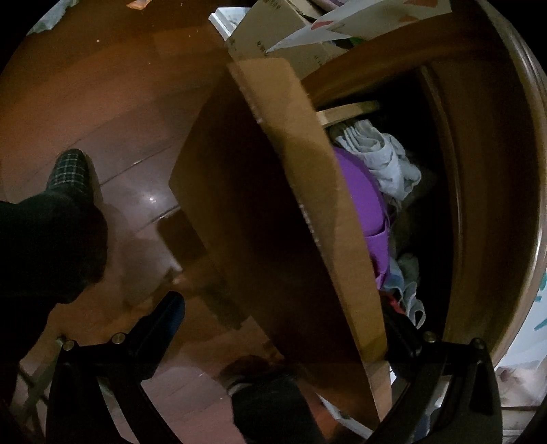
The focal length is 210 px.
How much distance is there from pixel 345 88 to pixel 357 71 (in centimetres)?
2.1

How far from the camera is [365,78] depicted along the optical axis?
0.117 meters

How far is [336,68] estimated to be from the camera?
0.127 meters

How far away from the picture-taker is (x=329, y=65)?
0.425 ft

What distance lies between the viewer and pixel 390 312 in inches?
3.19

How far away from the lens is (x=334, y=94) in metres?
0.148

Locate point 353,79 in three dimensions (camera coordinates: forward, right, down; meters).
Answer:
(0.124, 0.063, -0.119)

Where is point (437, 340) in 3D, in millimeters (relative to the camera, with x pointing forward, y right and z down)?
(57, 66, 44)

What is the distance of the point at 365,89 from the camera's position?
0.447 ft

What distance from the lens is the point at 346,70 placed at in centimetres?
12.2

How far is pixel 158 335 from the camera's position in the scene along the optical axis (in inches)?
2.87
